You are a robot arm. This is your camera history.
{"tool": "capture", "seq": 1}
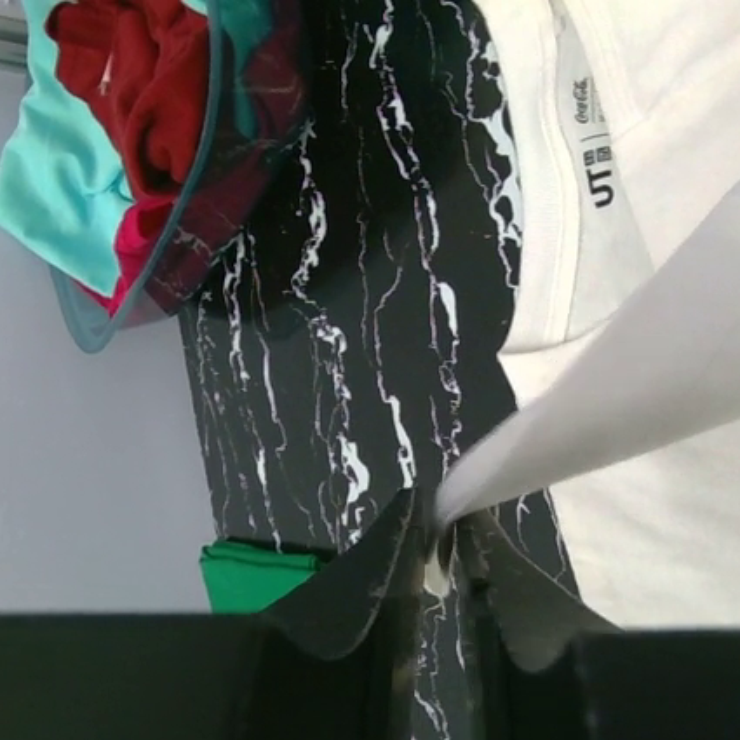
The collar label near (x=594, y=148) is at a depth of twenty-five centimetres.
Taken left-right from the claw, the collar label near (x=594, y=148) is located five centimetres to the right.
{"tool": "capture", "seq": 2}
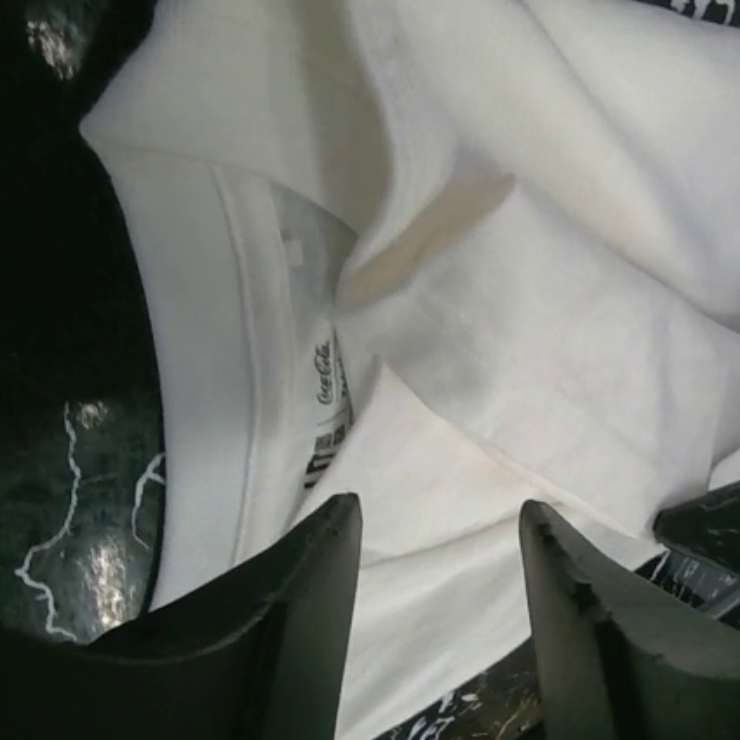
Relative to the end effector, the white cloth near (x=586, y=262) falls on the right.
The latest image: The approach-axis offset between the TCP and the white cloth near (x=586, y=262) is seven centimetres.
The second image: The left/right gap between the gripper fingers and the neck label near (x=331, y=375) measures three centimetres to the left.
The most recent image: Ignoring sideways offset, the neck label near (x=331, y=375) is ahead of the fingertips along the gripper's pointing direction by four centimetres.
